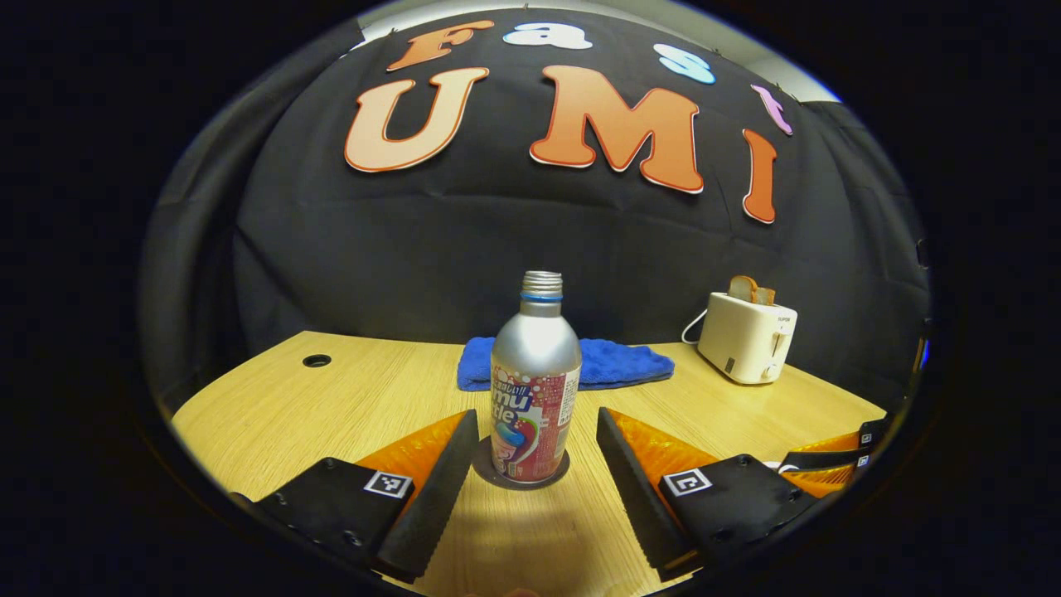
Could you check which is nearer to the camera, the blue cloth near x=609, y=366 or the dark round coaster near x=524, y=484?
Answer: the dark round coaster
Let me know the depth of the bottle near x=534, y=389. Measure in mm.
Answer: about 139 millimetres
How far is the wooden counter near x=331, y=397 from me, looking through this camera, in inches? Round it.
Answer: about 9 inches
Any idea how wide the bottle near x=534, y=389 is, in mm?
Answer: about 52 millimetres
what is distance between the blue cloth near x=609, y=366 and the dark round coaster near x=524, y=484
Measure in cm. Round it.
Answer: about 24 centimetres
